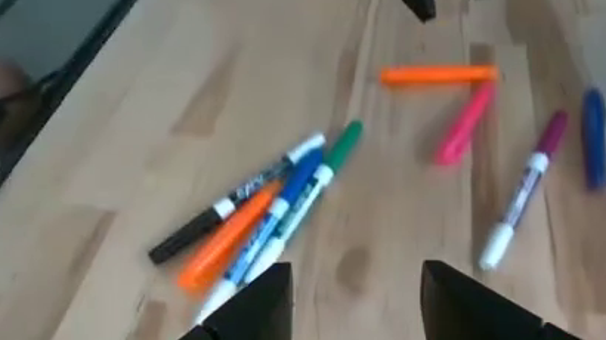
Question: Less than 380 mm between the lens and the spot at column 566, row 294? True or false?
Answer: true

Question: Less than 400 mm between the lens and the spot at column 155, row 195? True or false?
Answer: true

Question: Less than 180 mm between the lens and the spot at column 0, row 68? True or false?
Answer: false

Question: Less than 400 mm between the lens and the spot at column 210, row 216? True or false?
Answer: true

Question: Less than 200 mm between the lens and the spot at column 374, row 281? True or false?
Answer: false

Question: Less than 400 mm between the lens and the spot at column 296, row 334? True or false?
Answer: true

